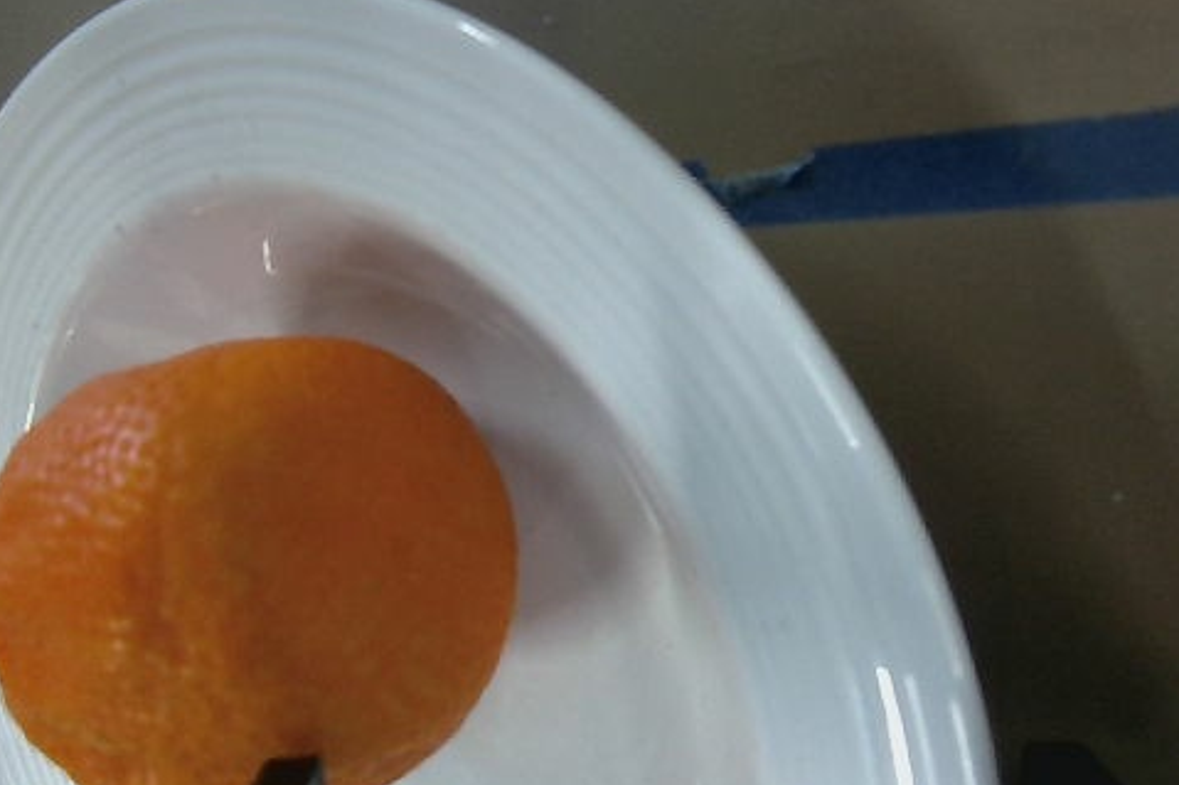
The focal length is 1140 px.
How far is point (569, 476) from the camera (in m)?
0.176
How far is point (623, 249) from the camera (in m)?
0.135
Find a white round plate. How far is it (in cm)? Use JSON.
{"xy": [722, 746], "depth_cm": 15.9}
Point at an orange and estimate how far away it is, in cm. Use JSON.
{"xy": [247, 554], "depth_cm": 13.9}
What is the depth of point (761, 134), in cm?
15.5
